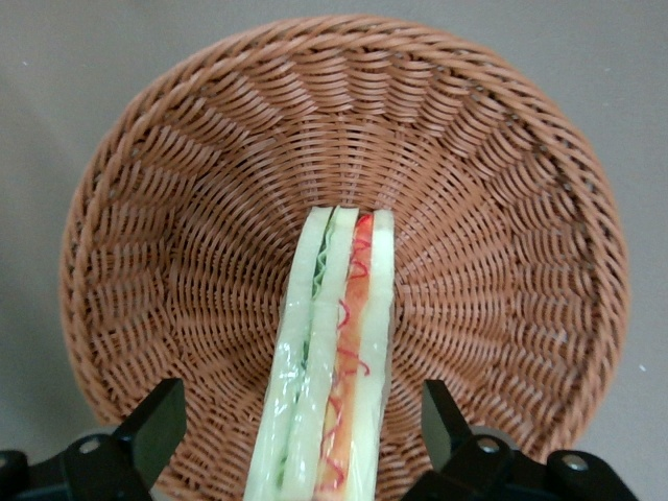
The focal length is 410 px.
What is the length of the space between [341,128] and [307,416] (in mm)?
153

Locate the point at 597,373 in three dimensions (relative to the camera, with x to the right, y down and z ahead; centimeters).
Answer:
(13.9, 6.3, 21.5)

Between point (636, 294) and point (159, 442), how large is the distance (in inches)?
11.32

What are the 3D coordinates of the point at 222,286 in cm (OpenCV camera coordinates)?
(-7.1, 1.9, 25.3)

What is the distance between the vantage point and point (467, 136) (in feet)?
0.715

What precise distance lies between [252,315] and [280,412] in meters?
0.096

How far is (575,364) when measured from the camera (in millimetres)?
220

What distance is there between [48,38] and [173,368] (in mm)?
209

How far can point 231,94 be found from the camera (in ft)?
0.653

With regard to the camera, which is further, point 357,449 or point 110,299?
point 110,299

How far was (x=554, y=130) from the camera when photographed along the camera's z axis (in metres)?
0.188

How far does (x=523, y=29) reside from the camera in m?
0.229

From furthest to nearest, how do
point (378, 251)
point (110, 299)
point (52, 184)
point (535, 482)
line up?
1. point (52, 184)
2. point (110, 299)
3. point (378, 251)
4. point (535, 482)

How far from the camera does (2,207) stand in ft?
0.833

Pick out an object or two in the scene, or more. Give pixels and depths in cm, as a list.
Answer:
- sandwich [335, 355]: 17.8 cm
- basket [188, 187]: 23.7 cm

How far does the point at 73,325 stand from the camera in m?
0.214

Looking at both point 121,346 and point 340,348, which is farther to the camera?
point 121,346

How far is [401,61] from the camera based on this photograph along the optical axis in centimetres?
19.1
